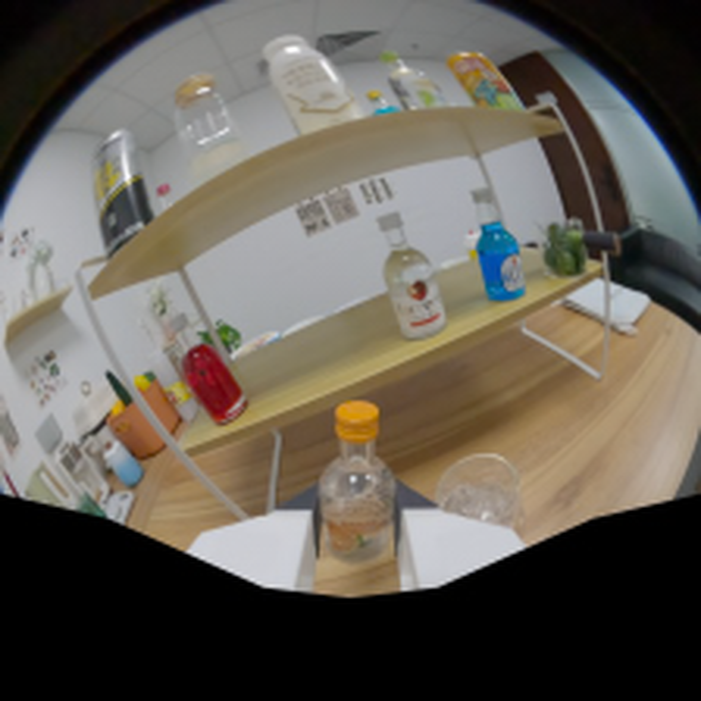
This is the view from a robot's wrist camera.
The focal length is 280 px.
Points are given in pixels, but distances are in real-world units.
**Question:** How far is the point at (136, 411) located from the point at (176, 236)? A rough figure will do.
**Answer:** Approximately 557 millimetres.

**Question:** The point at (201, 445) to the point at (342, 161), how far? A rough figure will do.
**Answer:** Approximately 273 millimetres.

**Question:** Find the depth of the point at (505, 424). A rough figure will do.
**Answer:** Approximately 285 millimetres.

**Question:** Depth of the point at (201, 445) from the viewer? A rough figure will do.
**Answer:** Approximately 201 millimetres.

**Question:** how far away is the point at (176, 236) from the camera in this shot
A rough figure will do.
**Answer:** Approximately 176 millimetres.

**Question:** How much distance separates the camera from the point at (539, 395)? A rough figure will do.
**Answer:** Approximately 293 millimetres.

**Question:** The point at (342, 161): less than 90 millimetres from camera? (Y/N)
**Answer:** N.

